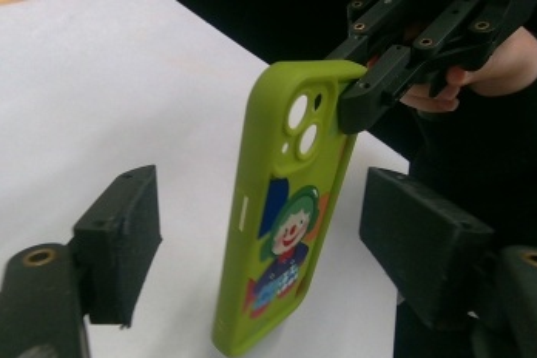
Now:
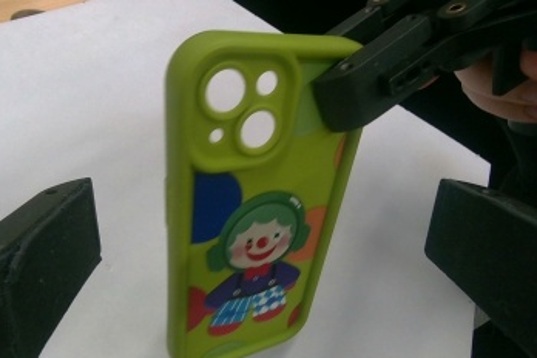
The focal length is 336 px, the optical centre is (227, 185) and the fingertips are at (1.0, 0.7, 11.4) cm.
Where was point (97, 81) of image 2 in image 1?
[59, 79]
